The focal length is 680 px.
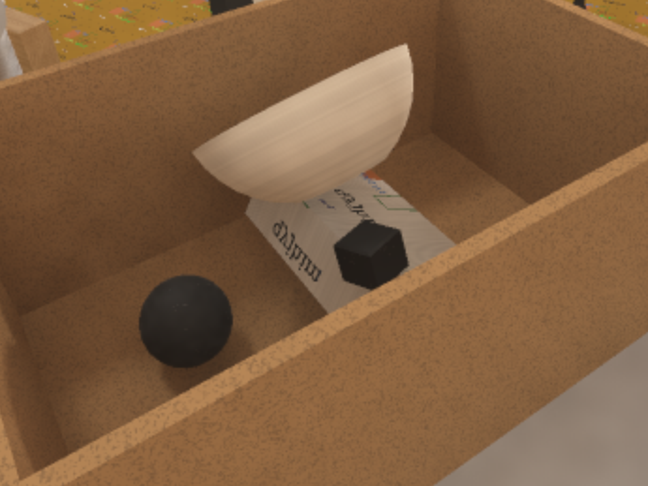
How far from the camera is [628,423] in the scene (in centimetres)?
40.2

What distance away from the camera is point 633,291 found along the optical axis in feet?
1.278

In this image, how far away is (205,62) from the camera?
0.442m

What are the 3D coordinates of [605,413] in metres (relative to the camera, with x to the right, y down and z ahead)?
(0.165, 0.099, 0.407)

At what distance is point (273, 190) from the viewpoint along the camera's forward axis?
37.0cm

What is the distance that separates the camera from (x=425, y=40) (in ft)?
1.759

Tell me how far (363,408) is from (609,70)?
0.263m

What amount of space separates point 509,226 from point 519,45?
0.768 feet

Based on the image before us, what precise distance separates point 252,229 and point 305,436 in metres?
0.273

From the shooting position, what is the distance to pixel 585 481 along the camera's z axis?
1.248 ft

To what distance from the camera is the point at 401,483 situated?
0.358m

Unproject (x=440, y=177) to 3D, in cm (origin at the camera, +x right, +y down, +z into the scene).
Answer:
(9.7, -5.5, 56.3)

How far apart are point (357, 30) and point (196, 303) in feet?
0.758

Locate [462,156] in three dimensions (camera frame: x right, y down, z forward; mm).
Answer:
(120, -75, 581)

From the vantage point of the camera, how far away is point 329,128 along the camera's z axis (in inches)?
13.35

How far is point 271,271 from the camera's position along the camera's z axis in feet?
1.642
